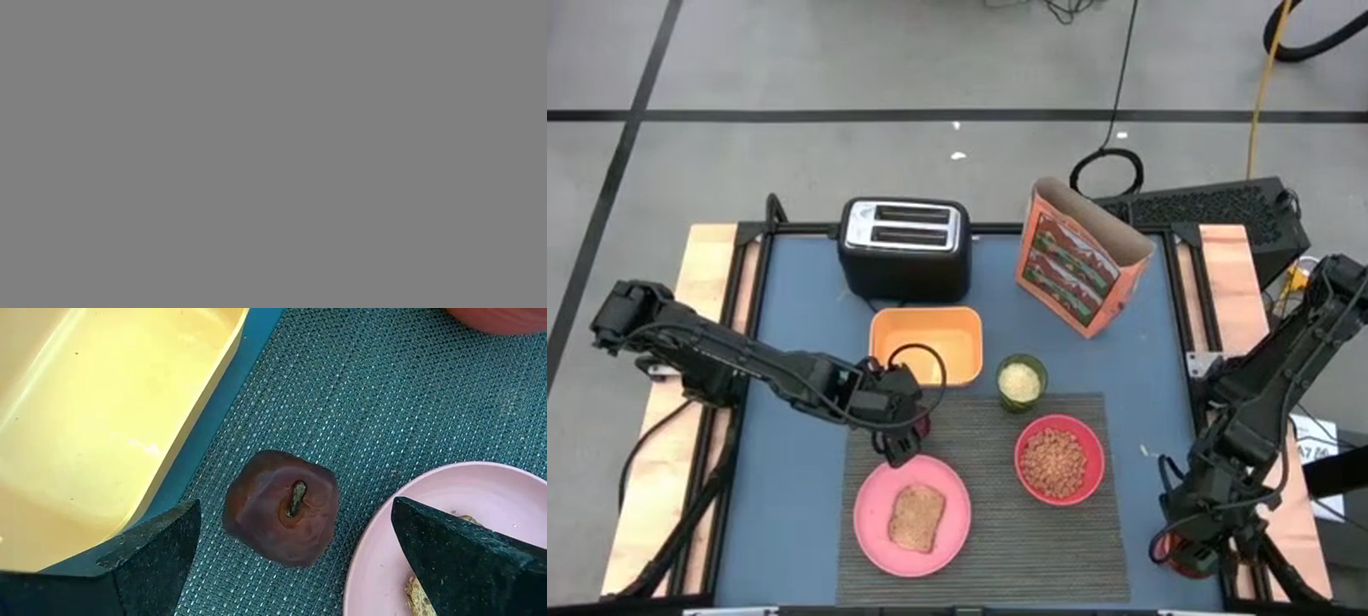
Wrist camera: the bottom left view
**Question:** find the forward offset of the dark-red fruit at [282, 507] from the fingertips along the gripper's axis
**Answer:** 2 cm

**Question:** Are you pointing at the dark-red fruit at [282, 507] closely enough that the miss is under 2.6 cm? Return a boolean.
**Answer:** true

